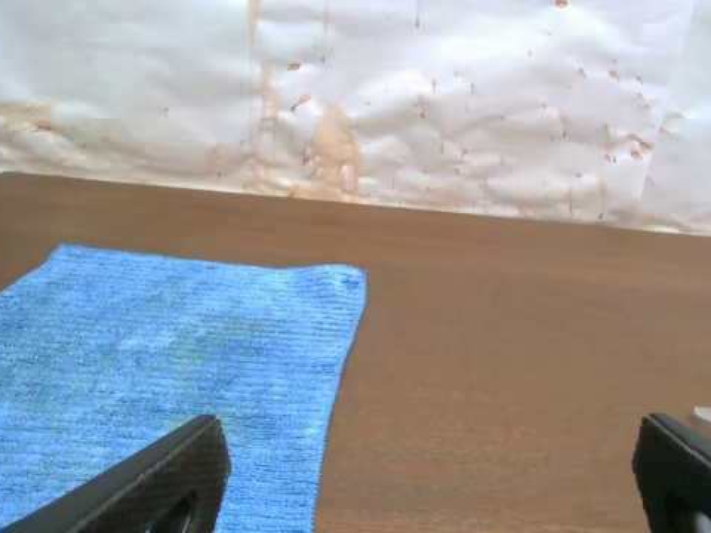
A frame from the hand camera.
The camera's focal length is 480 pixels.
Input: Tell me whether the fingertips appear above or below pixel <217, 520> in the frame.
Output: above
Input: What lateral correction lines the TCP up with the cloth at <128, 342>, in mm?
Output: 233 mm to the left
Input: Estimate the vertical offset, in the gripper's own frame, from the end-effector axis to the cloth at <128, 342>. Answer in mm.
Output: 136 mm down
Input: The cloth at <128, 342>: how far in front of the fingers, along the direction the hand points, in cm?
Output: around 21.1 cm
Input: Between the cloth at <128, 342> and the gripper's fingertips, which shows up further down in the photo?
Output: the gripper's fingertips
